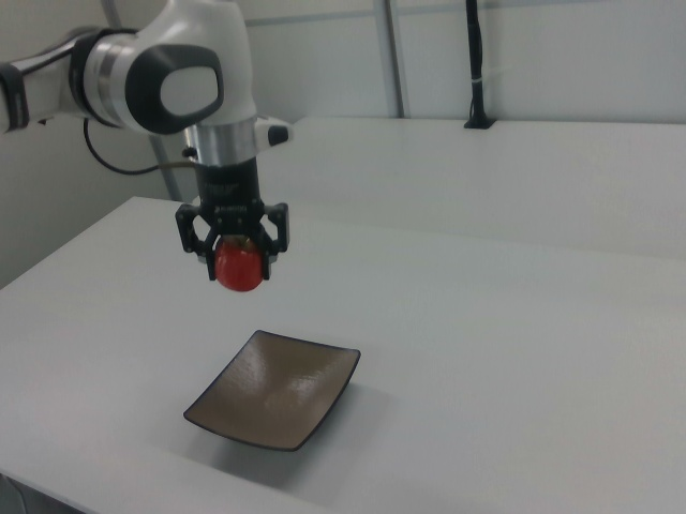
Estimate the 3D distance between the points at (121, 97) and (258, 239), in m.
0.26
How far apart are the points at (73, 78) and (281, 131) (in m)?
0.24
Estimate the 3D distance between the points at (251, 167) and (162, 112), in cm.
15.7
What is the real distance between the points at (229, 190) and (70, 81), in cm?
20.7
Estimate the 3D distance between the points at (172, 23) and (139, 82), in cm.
8.3
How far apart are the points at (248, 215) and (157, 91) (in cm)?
22.2
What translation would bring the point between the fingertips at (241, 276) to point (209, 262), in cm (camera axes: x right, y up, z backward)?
-3.9, 1.9, 2.0
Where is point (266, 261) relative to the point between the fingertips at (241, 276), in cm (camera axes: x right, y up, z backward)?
3.6, 2.0, 2.6
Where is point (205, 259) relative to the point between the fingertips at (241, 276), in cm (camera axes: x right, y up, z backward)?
-4.6, 2.3, 1.8
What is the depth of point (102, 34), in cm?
70.5
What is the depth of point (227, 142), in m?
0.74
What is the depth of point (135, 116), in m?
0.65
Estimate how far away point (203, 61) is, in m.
0.67
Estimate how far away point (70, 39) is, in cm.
70.8
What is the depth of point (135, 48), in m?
0.65
